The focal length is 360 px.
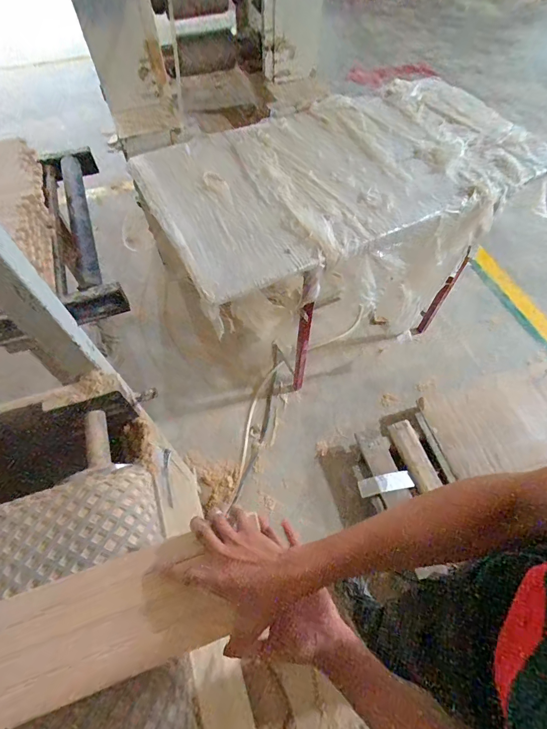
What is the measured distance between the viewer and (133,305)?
200.9 centimetres

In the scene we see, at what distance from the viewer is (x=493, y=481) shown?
1.183 feet

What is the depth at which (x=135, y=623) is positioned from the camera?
16.28 inches

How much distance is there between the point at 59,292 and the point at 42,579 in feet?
2.36

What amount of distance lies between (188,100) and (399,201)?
1.18 meters

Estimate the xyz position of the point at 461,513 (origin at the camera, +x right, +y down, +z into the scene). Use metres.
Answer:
(0.191, 0.151, 0.367)

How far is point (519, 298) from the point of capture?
1.86m

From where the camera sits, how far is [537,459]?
1.34 m

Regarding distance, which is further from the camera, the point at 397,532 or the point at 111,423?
the point at 111,423

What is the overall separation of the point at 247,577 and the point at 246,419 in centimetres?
113.8

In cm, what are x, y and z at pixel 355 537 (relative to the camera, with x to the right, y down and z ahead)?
(9.0, 19.0, 39.6)

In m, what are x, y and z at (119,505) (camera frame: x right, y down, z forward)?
(-0.217, 0.199, 0.509)

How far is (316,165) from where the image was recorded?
1.14m

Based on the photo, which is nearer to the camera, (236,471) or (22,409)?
(22,409)

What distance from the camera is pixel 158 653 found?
39.6cm

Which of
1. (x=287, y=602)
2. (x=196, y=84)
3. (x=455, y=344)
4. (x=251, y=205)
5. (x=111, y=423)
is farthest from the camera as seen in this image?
(x=455, y=344)

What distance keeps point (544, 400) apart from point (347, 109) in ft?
4.40

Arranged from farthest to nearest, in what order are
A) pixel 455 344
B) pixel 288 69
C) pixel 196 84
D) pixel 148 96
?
pixel 455 344 > pixel 196 84 > pixel 288 69 > pixel 148 96

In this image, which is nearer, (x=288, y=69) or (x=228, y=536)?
(x=228, y=536)

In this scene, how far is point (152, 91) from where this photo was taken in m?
1.23

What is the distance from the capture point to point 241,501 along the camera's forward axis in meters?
1.30

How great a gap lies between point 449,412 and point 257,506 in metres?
0.84

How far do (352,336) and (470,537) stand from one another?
142.3 cm
